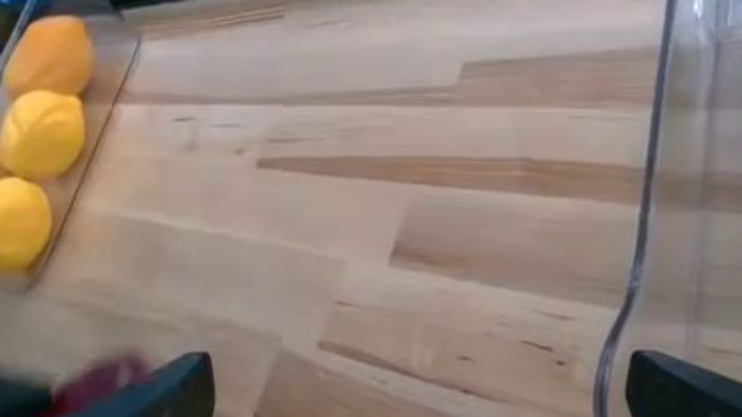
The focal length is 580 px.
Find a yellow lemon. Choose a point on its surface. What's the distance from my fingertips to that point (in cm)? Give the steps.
Where the fingertips would meet: pixel (434, 375), depth: about 10.9 cm
Yellow lemon: pixel (41, 128), depth: about 40.9 cm
Forward = object depth - fingertip depth = 40.9 - 10.9 = 30.0 cm
Right of the fingertips: about -25.1 cm
Down from the fingertips: about -12.5 cm
Straight-line distance = sqrt(forward^2 + right^2 + down^2) = sqrt(30.0^2 + (-25.1)^2 + (-12.5)^2) = 41.1 cm
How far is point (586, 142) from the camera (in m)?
0.25
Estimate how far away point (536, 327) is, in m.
0.23
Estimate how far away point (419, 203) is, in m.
0.28
